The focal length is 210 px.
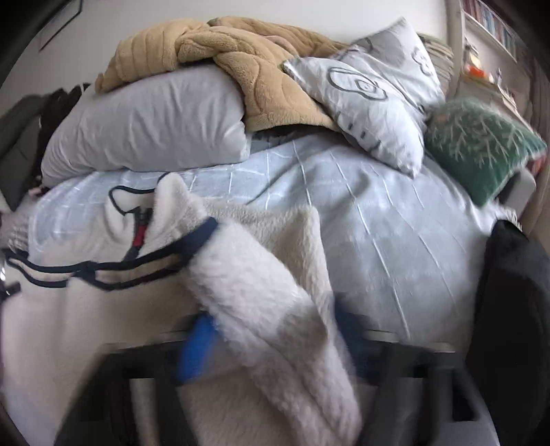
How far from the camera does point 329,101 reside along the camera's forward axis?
34.9 cm

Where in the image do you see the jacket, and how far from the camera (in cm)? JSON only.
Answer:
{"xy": [261, 309], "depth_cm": 10.8}

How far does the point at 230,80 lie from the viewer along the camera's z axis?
32.1cm

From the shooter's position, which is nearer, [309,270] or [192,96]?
[309,270]

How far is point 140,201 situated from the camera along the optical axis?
1.038 ft

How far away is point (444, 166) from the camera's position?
0.385m

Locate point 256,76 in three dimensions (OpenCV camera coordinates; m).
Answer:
(-0.036, -0.292, 0.300)

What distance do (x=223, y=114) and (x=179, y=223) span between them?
0.692 ft

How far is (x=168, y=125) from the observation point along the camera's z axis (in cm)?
32.6

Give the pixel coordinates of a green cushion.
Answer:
(482, 144)

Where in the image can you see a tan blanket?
(220,58)

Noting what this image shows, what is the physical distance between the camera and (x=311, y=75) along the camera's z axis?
33.9 cm

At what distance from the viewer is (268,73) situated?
304 mm

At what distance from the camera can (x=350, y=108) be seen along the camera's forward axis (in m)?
0.346

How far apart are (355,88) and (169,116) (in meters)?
0.376

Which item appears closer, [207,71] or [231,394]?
[231,394]

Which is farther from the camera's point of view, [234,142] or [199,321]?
[234,142]

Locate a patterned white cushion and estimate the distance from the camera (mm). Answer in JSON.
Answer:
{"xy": [371, 96], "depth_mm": 329}

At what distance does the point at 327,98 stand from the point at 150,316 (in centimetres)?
45.9

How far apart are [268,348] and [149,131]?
43.5cm

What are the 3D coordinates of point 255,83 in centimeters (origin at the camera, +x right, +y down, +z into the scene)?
(-3.9, -27.5, 30.4)
